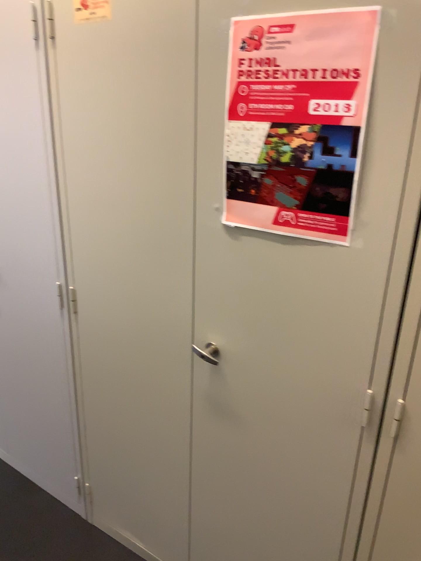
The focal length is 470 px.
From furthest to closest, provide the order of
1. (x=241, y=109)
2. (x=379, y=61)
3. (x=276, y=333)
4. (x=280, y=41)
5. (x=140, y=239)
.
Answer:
(x=140, y=239) → (x=276, y=333) → (x=241, y=109) → (x=280, y=41) → (x=379, y=61)

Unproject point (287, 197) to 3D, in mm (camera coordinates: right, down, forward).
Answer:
(163, -162, 979)

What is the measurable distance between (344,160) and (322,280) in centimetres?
25

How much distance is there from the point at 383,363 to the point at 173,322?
56 centimetres

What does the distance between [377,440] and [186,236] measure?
25.2 inches

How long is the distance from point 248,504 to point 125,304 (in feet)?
2.16

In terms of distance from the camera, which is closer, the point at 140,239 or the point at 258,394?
the point at 258,394

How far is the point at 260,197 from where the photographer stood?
1014 millimetres

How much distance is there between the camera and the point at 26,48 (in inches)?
52.0

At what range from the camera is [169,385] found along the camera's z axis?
1.36 meters

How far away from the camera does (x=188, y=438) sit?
4.51ft

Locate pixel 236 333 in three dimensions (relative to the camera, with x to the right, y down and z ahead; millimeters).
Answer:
(68, 146, 1165)

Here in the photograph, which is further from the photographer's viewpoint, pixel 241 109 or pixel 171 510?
pixel 171 510

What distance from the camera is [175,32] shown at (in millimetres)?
1027

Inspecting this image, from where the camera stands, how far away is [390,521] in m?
1.05

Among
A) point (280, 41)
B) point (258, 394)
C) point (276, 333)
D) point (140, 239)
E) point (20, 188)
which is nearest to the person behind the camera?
point (280, 41)

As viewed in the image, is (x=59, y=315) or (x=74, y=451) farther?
(x=74, y=451)

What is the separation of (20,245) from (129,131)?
2.13 ft

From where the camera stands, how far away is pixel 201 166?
108 cm

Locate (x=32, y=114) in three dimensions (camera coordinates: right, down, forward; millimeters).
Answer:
(-520, -472, 1375)

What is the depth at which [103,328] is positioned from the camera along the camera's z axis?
146 cm

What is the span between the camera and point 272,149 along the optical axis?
96 cm

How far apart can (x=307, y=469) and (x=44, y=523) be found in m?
1.20
